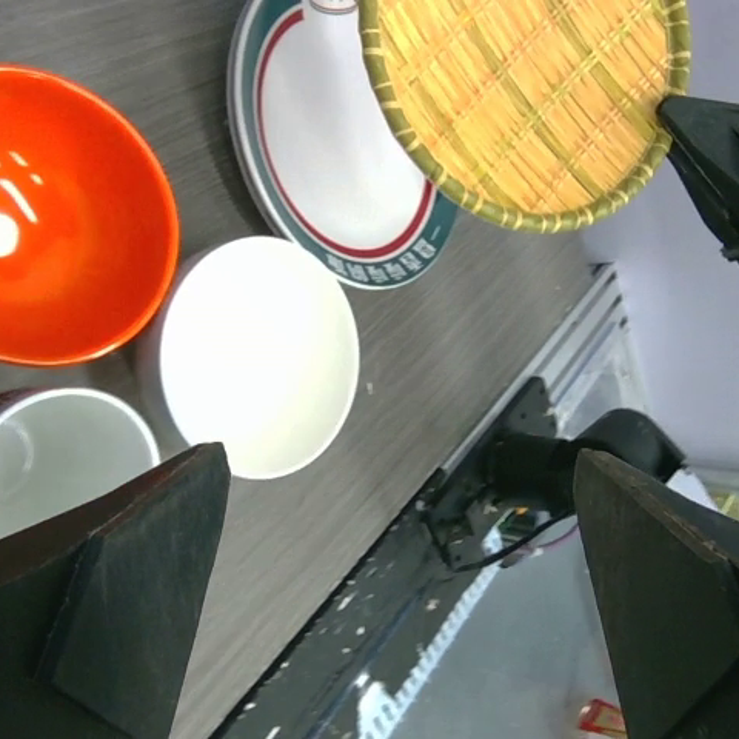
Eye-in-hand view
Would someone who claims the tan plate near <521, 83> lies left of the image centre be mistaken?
yes
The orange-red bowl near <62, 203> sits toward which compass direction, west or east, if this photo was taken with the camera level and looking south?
east
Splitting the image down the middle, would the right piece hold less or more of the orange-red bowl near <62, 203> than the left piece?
less
